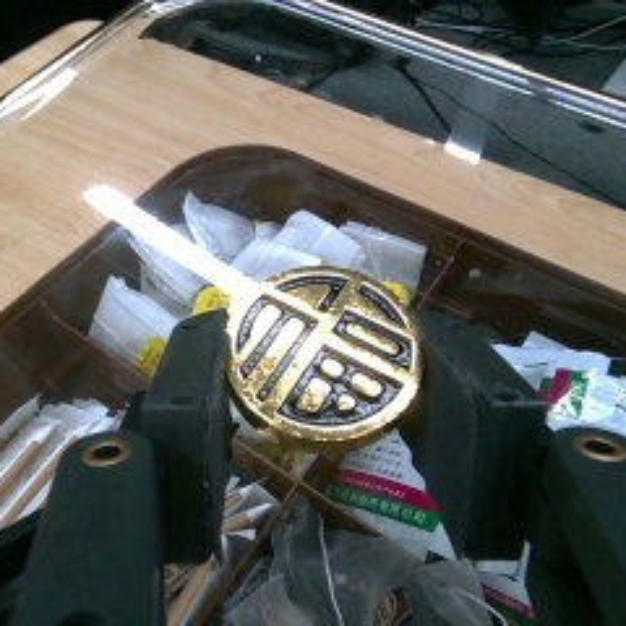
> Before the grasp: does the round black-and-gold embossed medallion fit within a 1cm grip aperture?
no
